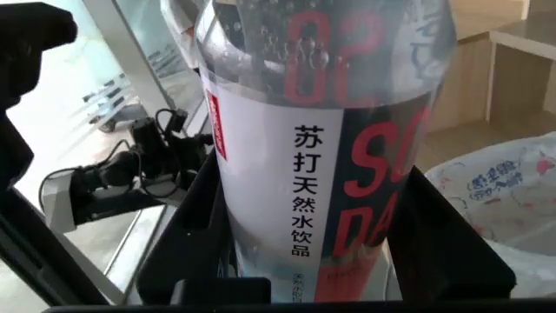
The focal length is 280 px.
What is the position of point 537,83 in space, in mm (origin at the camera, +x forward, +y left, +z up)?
(725, -673, 188)

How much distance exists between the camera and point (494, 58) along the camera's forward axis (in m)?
0.705

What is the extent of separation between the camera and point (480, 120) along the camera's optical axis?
0.798 metres

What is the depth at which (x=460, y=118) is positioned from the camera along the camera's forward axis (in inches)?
31.72

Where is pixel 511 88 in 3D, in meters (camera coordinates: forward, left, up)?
(0.740, -0.619, 0.180)

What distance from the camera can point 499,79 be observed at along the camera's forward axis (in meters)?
0.731

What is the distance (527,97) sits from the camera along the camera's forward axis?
2.451 ft

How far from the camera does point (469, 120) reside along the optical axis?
80.5cm

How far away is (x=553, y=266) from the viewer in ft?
1.231

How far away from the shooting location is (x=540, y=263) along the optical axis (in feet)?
1.229

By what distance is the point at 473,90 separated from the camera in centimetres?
76.0

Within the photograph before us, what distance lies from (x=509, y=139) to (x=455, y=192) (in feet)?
1.098

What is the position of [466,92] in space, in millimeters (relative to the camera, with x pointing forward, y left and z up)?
(764, -517, 174)
